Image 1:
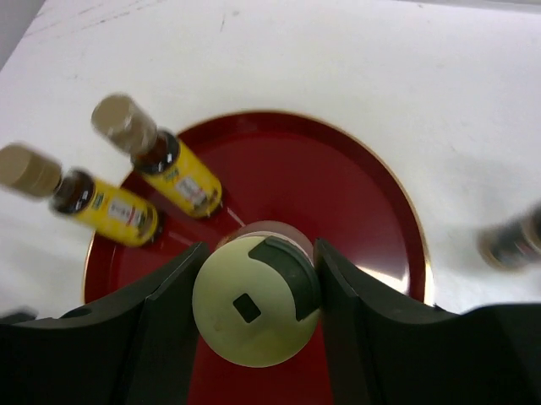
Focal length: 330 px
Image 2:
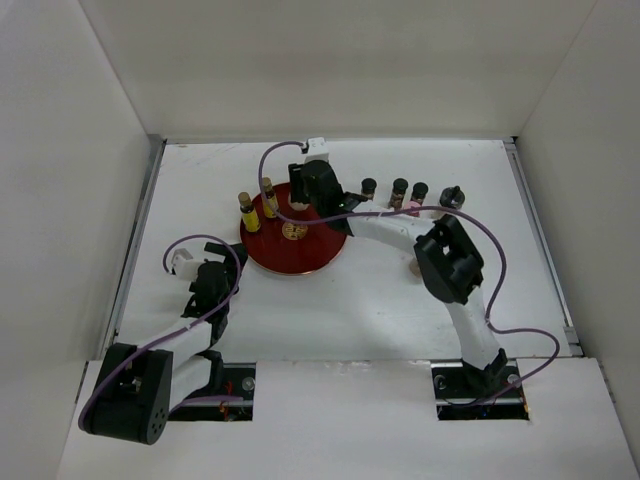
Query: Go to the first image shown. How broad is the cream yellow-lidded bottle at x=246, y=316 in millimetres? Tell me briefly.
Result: I'd estimate 43 mm.
